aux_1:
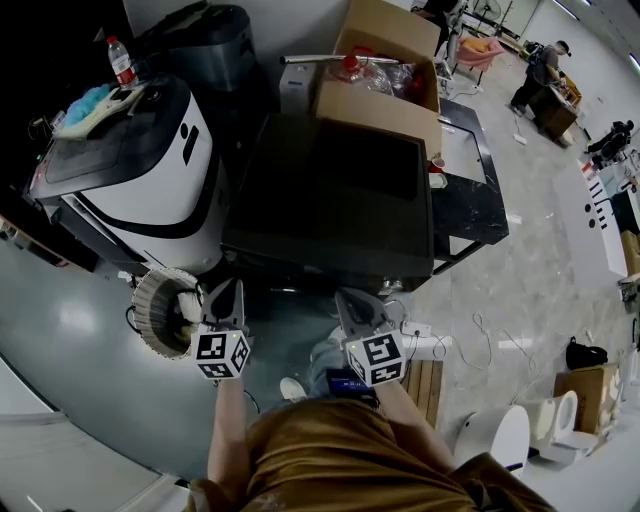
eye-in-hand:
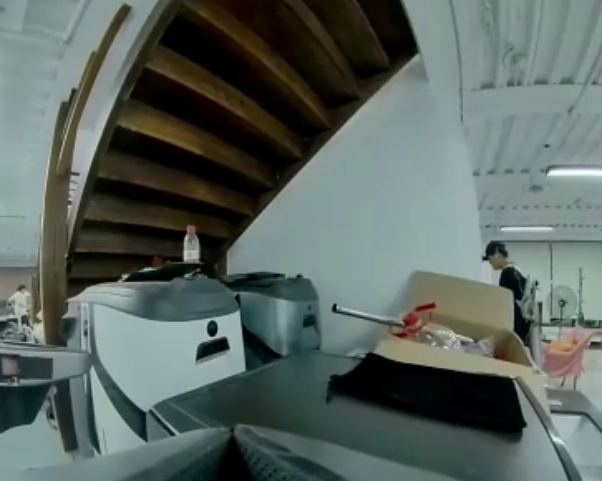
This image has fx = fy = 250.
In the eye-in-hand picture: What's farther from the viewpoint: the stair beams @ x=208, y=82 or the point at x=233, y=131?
The point at x=233, y=131
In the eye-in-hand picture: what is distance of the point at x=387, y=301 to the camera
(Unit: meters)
1.50 m
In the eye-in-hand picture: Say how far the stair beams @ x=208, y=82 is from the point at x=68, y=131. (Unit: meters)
0.84 m
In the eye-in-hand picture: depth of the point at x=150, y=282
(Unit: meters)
0.65 m
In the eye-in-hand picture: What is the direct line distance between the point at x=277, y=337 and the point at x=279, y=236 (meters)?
0.86 m
